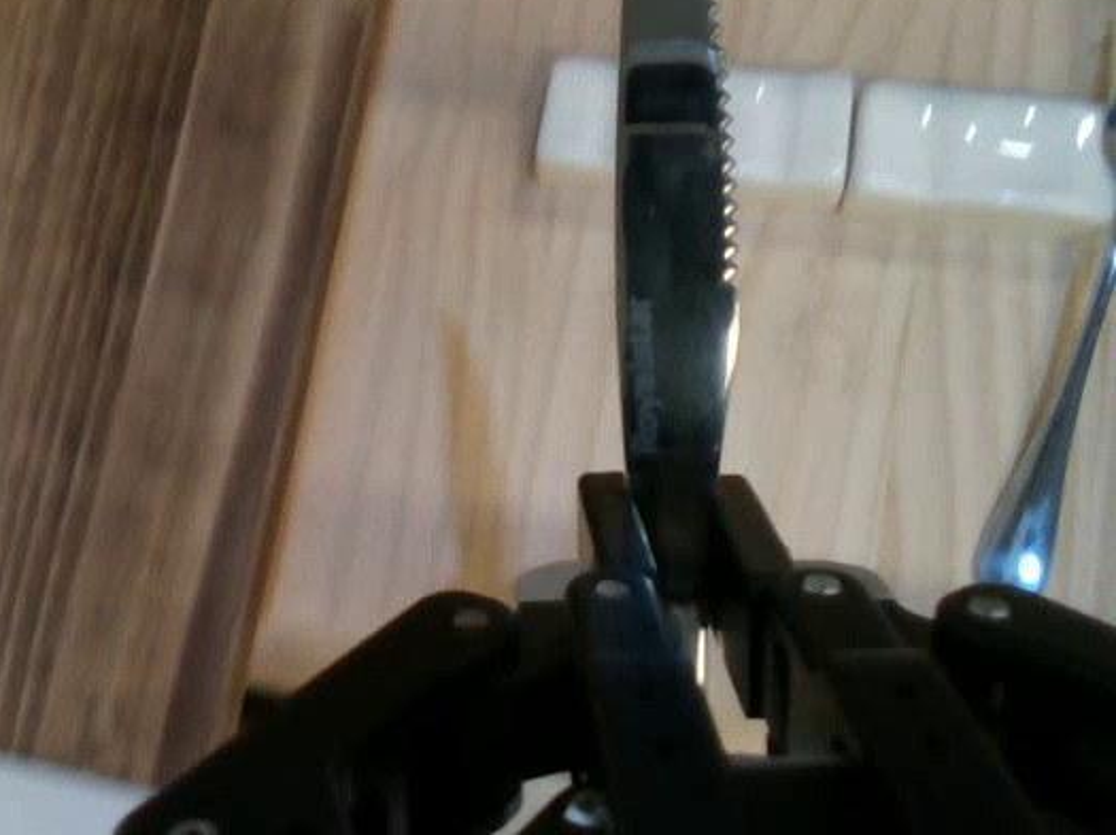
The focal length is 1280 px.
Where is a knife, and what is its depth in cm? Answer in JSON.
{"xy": [674, 171], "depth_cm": 16.0}
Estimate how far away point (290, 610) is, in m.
0.45
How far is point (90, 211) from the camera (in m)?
0.38
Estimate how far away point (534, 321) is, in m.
0.46
